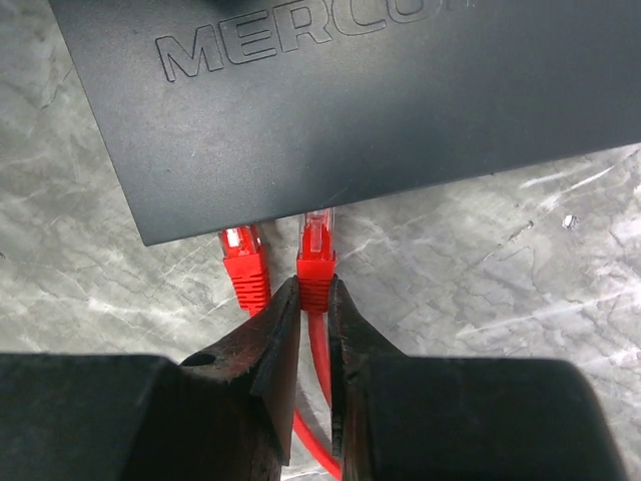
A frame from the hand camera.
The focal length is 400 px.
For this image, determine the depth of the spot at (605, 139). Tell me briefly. The depth is 4.3 inches.
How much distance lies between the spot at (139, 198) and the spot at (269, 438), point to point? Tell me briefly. Just about 3.2 inches.
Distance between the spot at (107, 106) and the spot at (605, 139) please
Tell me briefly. It comes to 5.5 inches.
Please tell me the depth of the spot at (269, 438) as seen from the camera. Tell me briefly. I'd say 3.0 inches.
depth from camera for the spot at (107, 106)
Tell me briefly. Roughly 4.4 inches from the viewpoint.
